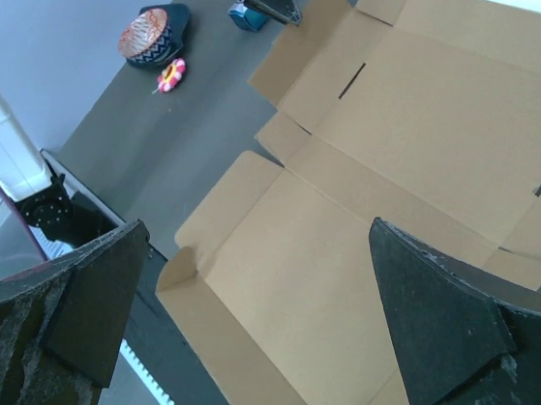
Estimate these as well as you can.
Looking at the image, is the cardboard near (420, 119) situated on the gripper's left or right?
The answer is right.
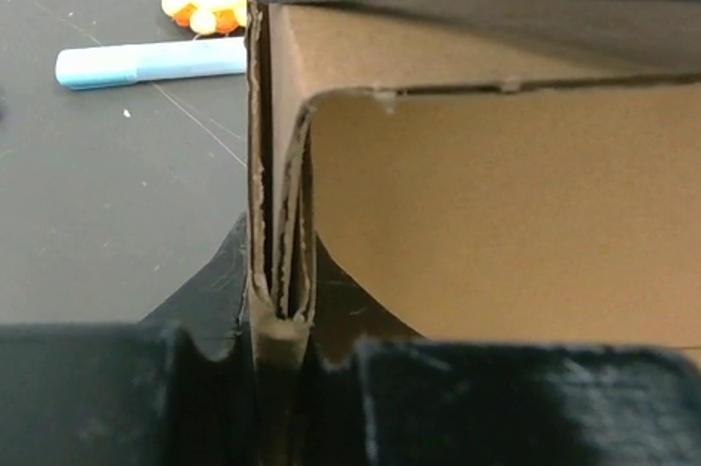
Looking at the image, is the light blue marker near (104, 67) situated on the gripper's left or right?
The answer is left.
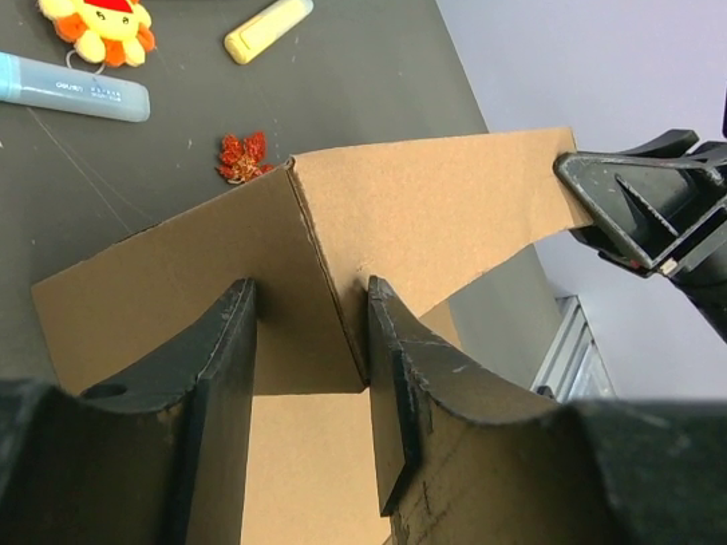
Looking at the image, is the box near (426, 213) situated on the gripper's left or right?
The answer is right.
